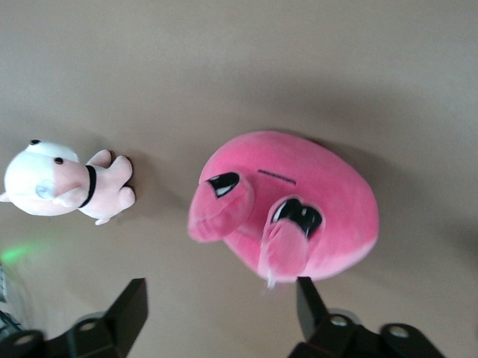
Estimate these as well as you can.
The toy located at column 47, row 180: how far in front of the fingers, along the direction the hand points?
~24.0 cm
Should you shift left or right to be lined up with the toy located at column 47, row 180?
left
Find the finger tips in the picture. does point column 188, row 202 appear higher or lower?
higher
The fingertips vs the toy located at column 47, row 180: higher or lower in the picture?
lower
